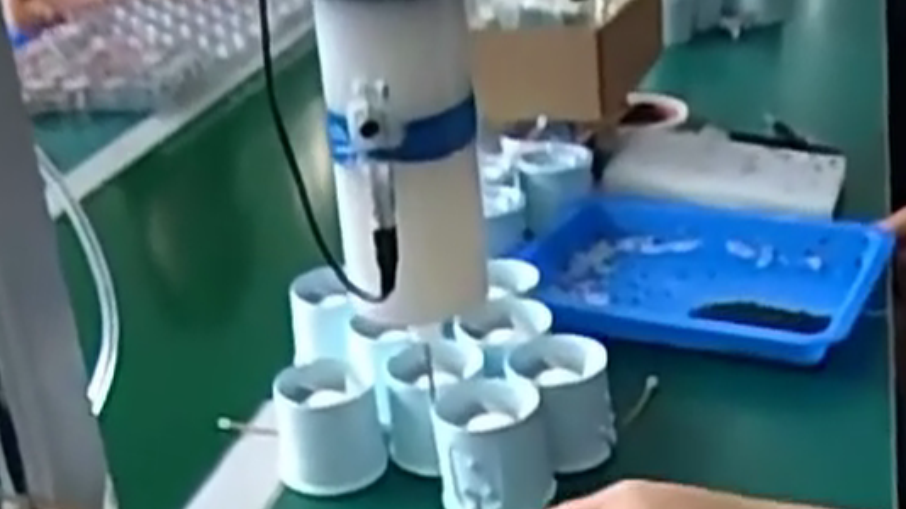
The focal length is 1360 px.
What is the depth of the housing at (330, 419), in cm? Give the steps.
Edges: (330, 358), (330, 497)
Real size ≈ 7.1 cm
Size in pixels = 497 − 358 = 139 px
Depth = focal length × real size / size in pixels = 1360 × 7.1 / 139 = 69.5 cm
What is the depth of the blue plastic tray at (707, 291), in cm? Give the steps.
Edges: (523, 256), (874, 296)
Real size ≈ 22.0 cm
Size in pixels = √((874 − 523)² + (296 − 256)²) = 353 px
Depth = focal length × real size / size in pixels = 1360 × 22.0 / 353 = 84.8 cm
